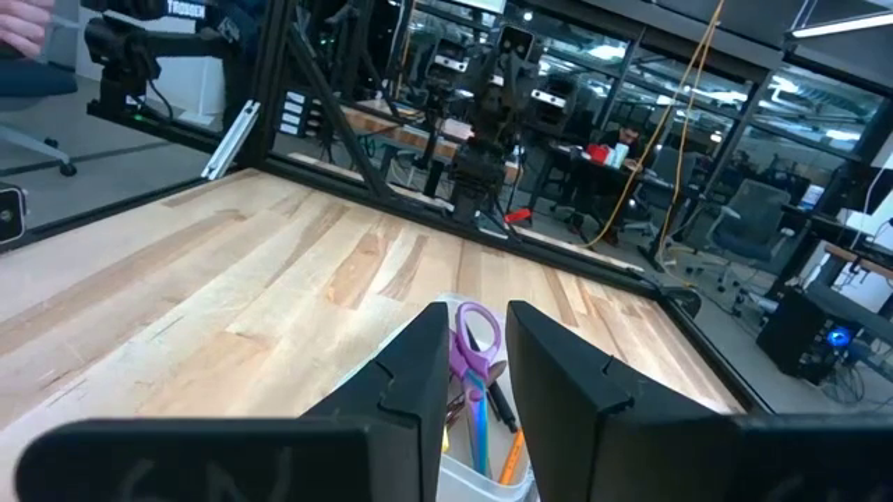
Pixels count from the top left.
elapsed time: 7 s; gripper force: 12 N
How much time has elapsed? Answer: 7 s
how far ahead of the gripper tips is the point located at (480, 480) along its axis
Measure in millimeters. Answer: 100 mm
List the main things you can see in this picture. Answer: Scissors, a pale bin, an orange item, wooden table, black gripper, robot arms, office chairs
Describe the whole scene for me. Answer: A black two-jawed gripper is over a pale wooden tabletop, with a light-colored bin holding scissors and other small items in front of it. Black framing and robot arms stand around the table's edges. Behind them is an office or lab space with chairs, desks, glass walls and a person sitting at a desk.
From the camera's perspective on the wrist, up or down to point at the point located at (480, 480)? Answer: Down
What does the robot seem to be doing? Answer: It seems to be reaching for the scissors in the bin, or placing them there.
